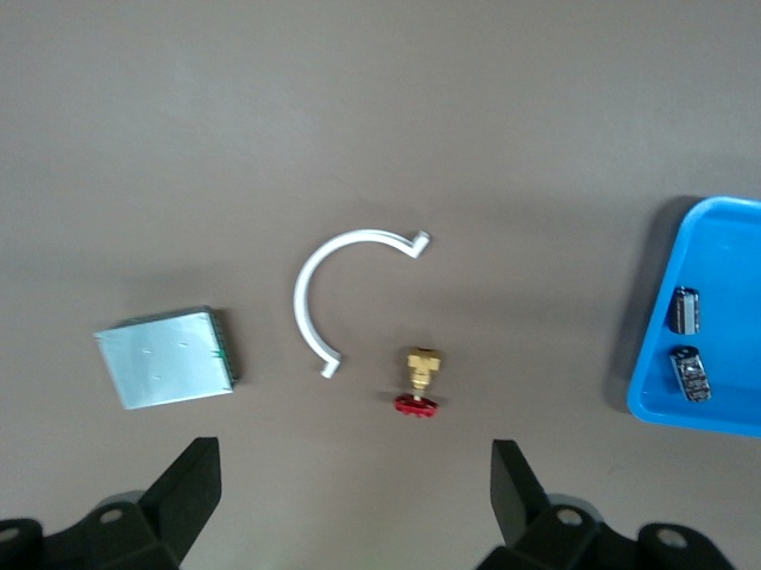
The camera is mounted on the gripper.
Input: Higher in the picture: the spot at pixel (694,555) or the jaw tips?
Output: the jaw tips
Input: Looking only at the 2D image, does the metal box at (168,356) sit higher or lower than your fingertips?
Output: higher
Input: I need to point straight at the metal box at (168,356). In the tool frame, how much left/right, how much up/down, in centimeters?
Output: 23.2 to the left, 4.3 down
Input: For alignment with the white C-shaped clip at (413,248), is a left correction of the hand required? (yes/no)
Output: no
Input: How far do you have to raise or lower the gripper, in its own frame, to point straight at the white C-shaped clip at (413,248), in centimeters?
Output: 7.7 up
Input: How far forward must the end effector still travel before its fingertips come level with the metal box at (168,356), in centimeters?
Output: 34.6
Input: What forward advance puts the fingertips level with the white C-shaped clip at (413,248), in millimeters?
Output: 333
